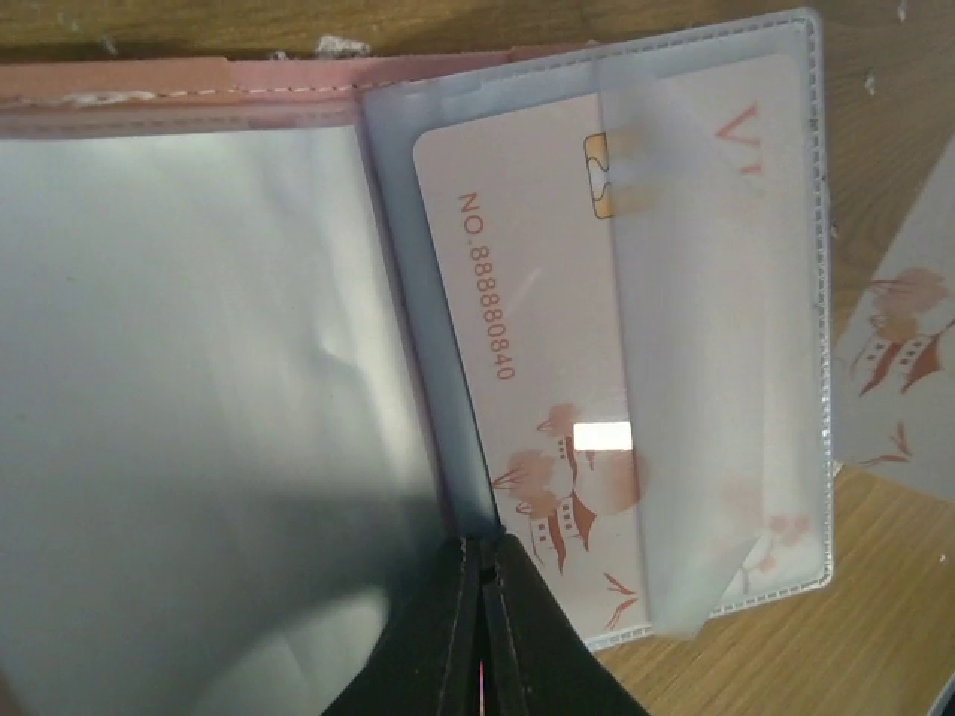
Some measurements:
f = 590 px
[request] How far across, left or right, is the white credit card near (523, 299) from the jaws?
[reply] right by 6 mm
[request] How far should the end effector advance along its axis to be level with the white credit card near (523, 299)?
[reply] 10 mm
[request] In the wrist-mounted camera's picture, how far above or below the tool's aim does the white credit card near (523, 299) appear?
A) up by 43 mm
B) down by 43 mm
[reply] A)
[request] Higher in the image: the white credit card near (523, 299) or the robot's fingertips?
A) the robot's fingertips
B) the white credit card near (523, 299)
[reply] B)
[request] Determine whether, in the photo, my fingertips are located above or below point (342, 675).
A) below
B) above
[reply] B)
